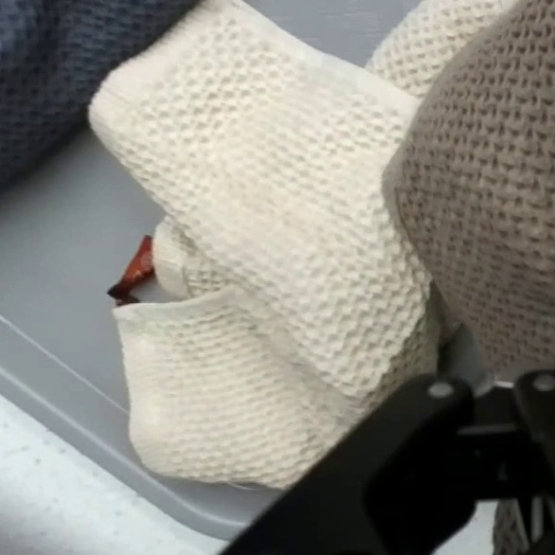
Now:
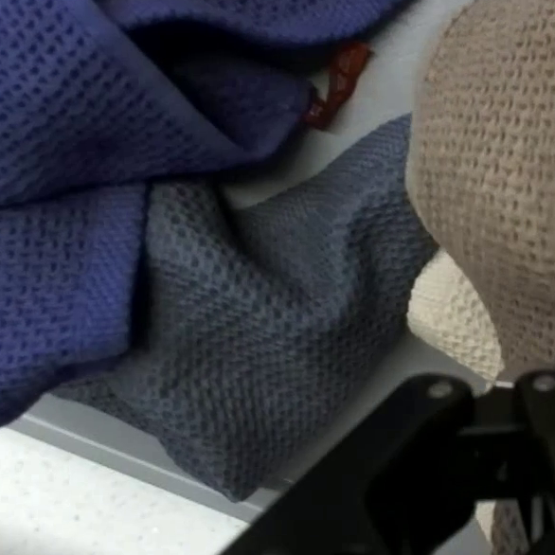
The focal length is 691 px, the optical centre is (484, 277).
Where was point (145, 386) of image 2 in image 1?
out of view
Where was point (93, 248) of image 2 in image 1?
out of view
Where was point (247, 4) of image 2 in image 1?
out of view
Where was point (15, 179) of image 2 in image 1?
out of view
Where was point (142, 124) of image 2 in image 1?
out of view
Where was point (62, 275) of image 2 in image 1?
out of view
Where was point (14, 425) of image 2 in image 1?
out of view
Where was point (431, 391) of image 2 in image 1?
on the gripper
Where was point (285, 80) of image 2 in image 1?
out of view
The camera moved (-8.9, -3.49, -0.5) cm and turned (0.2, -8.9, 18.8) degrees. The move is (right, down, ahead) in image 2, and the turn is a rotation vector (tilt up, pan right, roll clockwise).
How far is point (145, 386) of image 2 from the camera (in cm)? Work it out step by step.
In image 1: out of view, so can't triangulate
Estimated depth ≈ 25.6 cm
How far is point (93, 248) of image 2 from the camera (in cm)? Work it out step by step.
In image 1: out of view, so can't triangulate
Estimated depth ≈ 24.1 cm
